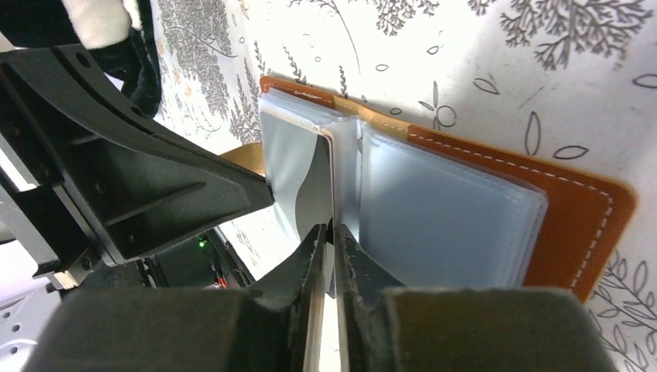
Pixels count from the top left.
The lateral correction needed for the thin leaf at (639, 279) is to the right.
Along the camera's viewing axis, the thin leaf at (639, 279) is 7.4 centimetres out.
